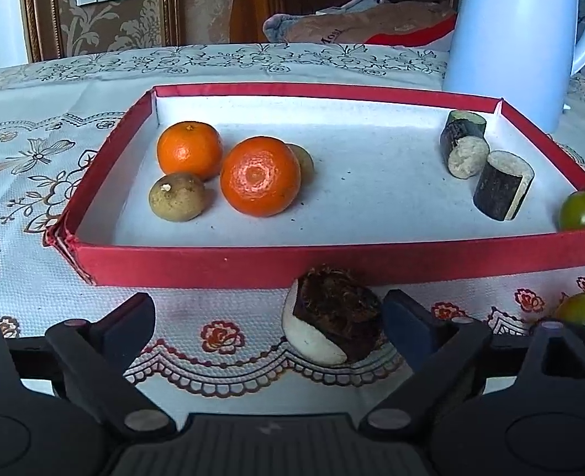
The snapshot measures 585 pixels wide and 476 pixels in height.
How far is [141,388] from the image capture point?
150 mm

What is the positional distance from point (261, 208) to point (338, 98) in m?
0.15

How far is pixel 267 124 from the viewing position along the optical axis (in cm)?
32.9

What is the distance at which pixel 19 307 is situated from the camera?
0.17 meters

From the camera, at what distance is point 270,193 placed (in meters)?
0.22

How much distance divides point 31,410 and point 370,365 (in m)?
0.14

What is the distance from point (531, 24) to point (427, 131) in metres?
0.17

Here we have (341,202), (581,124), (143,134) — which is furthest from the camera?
(581,124)

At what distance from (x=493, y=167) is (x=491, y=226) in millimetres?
37

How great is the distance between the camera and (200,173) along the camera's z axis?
247 millimetres

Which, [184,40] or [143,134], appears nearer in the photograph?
[143,134]

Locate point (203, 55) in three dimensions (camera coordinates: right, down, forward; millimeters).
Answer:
(-120, -245, 511)

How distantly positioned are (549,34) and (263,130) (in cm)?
31.3

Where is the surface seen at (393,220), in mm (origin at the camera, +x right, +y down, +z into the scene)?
(60, -10, 241)

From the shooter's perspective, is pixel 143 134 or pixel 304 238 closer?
pixel 304 238

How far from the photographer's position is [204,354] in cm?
16.6

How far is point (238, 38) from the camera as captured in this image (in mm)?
1139

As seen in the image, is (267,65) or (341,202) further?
(267,65)

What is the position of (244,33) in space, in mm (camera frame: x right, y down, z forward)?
(-139, -605, 1120)

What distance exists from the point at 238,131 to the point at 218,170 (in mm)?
75

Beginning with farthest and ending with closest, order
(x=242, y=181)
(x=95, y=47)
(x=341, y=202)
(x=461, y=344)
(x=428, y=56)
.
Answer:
(x=95, y=47)
(x=428, y=56)
(x=341, y=202)
(x=242, y=181)
(x=461, y=344)

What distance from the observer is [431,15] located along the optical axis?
148.8 cm

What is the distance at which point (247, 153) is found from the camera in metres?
0.22
